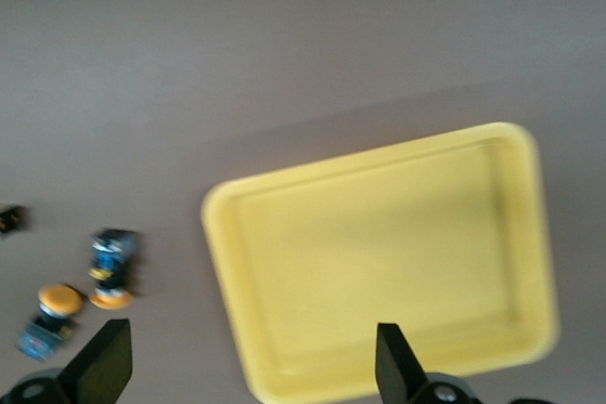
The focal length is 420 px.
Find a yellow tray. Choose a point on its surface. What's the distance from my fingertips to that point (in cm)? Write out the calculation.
Where the fingertips would meet: pixel (258, 331), depth ≈ 16.4 cm
Yellow tray: pixel (418, 234), depth ≈ 45.2 cm
Forward = object depth − fingertip depth = 45.2 − 16.4 = 28.8 cm
Right of the fingertips ≈ 15.5 cm
Down from the fingertips ≈ 0.0 cm
Straight-line distance = √(forward² + right² + down²) = √(28.8² + 15.5² + 0.0²) = 32.7 cm
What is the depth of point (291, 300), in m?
0.468
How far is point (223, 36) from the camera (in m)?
0.419
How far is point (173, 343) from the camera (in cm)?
48.0
